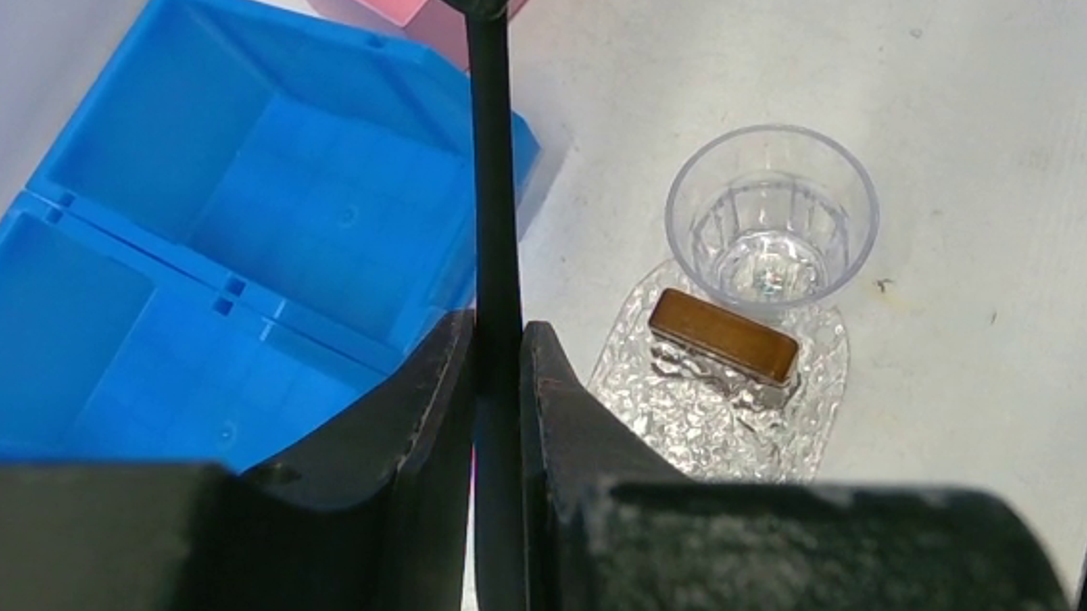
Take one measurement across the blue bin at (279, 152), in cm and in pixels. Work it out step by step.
True size ≈ 14.7 cm
Opposite edges: (223, 291), (359, 31)
Size in the image = √((359 - 223)² + (291 - 31)²) = 293 px
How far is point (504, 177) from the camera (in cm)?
12.9
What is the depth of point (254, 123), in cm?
52.9
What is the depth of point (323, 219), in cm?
48.6
